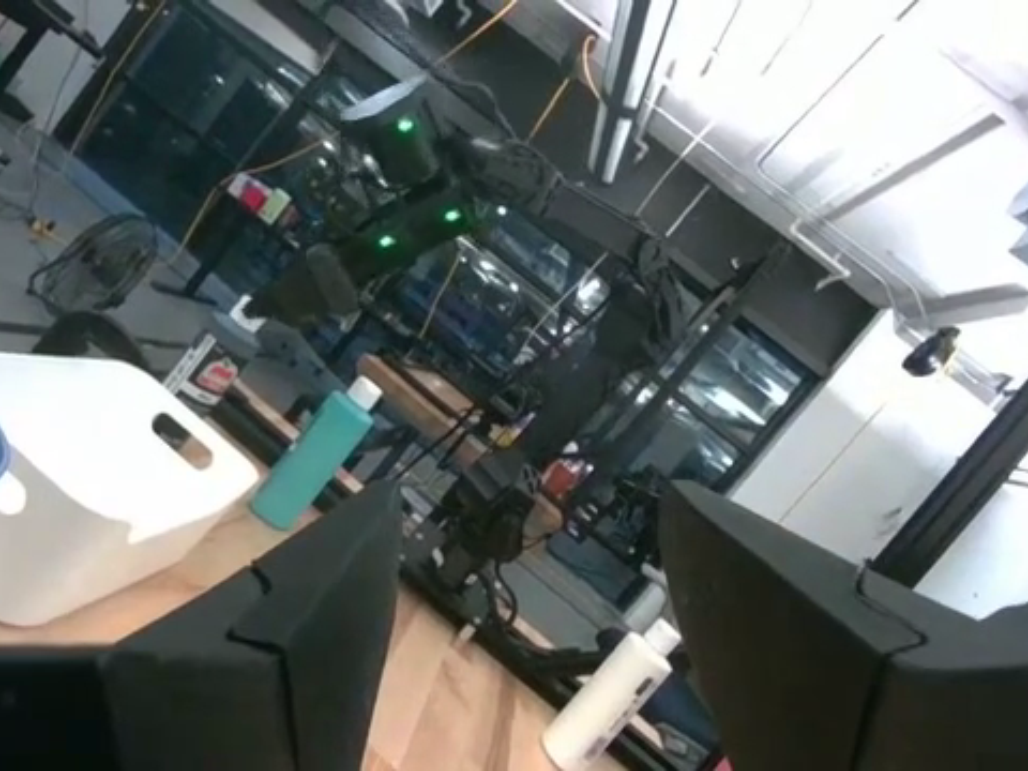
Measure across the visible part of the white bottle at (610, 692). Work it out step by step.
True span ≈ 5.0 cm
Opposite edges: (592, 676), (634, 713)
Span in pixels = √((634 − 592)² + (713 − 676)²) = 56 px
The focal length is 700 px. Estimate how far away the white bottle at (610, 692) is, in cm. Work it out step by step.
Distance = focal length × true span / span in pixels = 700 × 5.0 / 56 = 62.5 cm
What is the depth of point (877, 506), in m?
4.401
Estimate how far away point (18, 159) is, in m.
3.957
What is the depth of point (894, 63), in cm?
301.9
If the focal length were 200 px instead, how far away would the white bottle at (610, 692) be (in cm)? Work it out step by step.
Distance = focal length × true span / span in pixels = 200 × 5.0 / 56 = 17.9 cm
